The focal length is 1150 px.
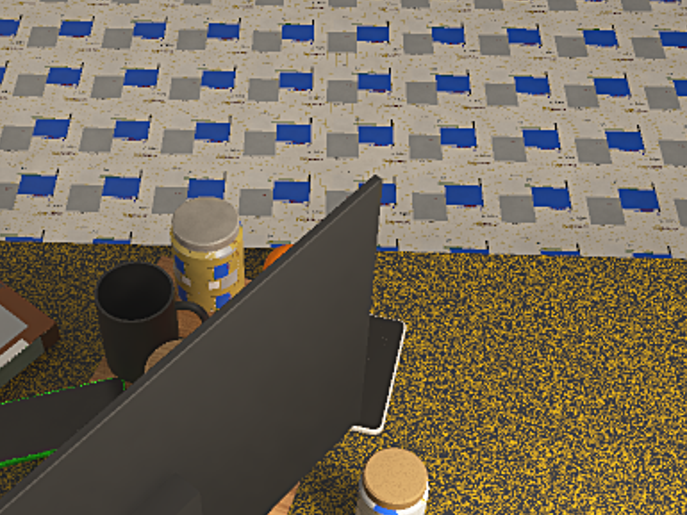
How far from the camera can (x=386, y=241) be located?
91.96 inches

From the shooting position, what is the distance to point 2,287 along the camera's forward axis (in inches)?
50.28

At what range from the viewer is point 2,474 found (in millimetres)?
1152

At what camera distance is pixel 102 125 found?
8.315 feet

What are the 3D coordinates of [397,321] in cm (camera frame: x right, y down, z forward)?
(6.0, 7.2, 129.8)

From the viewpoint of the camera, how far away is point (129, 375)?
4.017ft

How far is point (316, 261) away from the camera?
33.90 inches

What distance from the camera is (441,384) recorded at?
125.5 cm

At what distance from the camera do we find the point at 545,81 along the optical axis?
105.89 inches

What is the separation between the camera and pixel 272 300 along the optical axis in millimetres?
833
